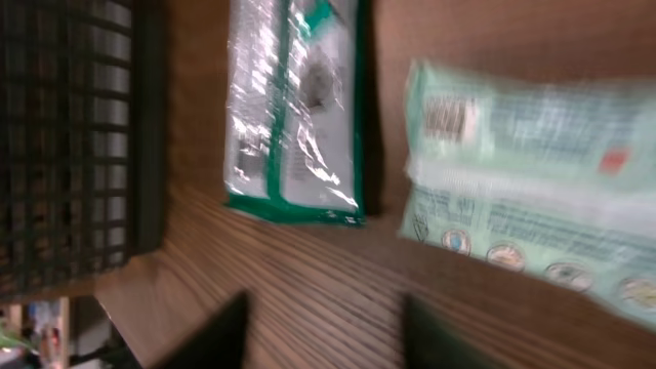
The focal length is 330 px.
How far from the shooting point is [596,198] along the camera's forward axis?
10.7 centimetres

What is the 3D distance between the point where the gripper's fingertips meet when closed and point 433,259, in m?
0.096

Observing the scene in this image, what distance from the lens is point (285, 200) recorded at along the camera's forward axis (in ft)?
0.758

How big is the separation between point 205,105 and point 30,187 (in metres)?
0.180

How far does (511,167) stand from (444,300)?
0.263 feet

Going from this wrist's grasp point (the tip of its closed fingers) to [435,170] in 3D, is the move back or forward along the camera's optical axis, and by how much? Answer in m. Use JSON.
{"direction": "forward", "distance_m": 0.047}

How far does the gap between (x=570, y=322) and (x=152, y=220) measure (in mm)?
424

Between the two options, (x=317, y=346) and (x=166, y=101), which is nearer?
(x=317, y=346)

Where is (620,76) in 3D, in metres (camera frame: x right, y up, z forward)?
(0.108, 0.039, 0.121)

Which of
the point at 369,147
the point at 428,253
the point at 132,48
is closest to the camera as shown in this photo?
the point at 428,253

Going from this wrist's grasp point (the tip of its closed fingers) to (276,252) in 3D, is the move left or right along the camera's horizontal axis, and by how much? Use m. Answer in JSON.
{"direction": "left", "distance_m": 0.038}

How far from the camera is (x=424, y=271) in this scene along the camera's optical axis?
0.175m

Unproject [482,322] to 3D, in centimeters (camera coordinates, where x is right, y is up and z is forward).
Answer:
(7.4, -6.5, 15.6)

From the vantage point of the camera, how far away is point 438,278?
17.0cm

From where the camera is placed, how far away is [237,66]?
10.50 inches

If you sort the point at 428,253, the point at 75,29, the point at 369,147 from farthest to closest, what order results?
1. the point at 75,29
2. the point at 369,147
3. the point at 428,253

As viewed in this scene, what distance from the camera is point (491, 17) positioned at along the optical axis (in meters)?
0.151

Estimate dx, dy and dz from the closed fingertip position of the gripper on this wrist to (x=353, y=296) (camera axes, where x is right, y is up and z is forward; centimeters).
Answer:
(1.8, -3.6, 11.5)

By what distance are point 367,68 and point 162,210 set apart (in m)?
0.335

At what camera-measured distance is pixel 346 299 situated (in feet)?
0.699

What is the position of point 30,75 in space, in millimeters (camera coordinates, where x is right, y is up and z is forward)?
(-270, 100, 302)

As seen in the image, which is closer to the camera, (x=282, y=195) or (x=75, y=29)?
(x=282, y=195)

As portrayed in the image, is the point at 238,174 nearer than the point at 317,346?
No

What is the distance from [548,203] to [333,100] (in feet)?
0.403

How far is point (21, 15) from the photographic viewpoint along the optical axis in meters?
0.295

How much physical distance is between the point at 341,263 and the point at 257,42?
174 mm

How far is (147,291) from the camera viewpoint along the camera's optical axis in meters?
0.466
